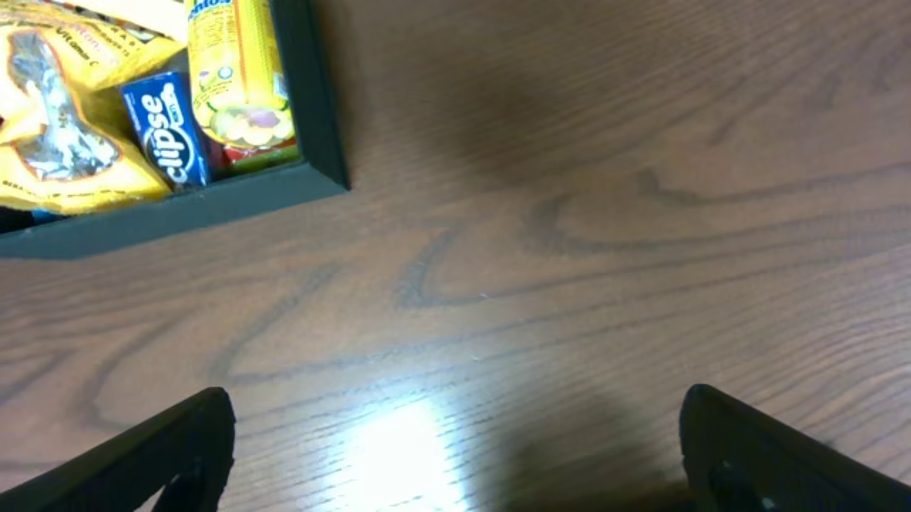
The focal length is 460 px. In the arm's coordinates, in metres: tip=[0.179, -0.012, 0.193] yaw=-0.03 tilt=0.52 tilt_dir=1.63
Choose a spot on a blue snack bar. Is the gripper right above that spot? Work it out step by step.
Blue snack bar: at (178, 150)
Spot straight below the gripper: (467, 335)
Offset right in the image ≈ -0.166 m
Offset up in the image ≈ 0.108 m
Image right, in the arm's axes = (cos(yaw), sin(yaw)) = (cos(-0.03), sin(-0.03)) = (1.000, -0.030)
Image up, in the arm's axes = (-sin(yaw), cos(yaw)) = (0.030, 1.000)
Move = offset right × image right + offset up × image up = -0.166 × (1.000, -0.030) + 0.108 × (0.030, 1.000) = (-0.163, 0.113) m
Goal = tip + move = (0.179, -0.012) + (-0.163, 0.113) = (0.016, 0.101) m
Length of the move = √((-0.163)² + 0.113²) = 0.198 m
Lined up (within 0.02 m)? 0.198 ≥ 0.02, so no
